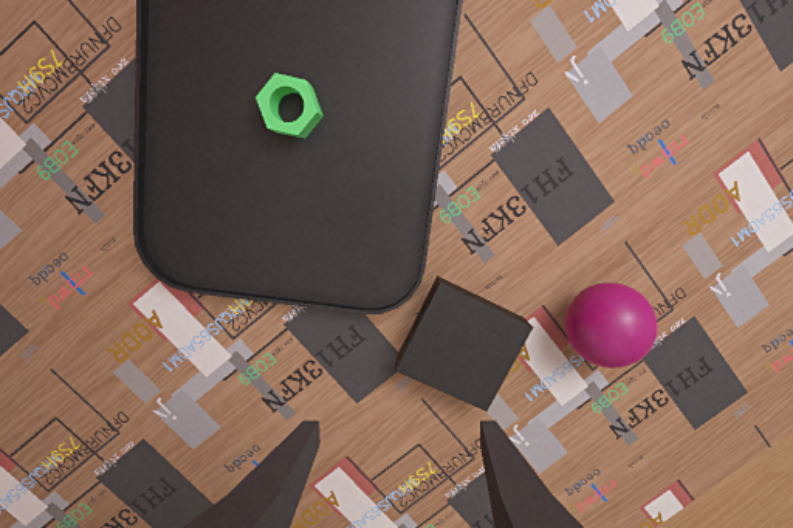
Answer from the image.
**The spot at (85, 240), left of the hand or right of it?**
Left.

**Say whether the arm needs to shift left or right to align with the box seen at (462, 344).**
Right.

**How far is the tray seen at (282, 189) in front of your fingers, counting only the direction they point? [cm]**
Around 14.8cm.

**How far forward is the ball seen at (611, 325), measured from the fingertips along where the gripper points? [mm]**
Around 101mm.

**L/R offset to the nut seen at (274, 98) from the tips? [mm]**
Left by 84mm.

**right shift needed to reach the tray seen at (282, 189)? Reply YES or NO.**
NO.

